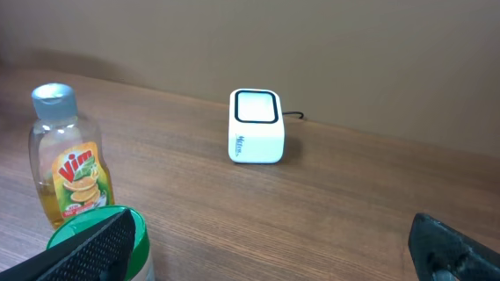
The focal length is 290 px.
Prompt: How far is the yellow bottle laterally from where the fingertips are?
Options: 19 cm to the right | 19 cm to the left
Response: 19 cm to the left

Prompt: Please estimate how far the yellow bottle lies ahead of the gripper tips along its pointing axis.
Options: 15 cm | 22 cm
Response: 15 cm

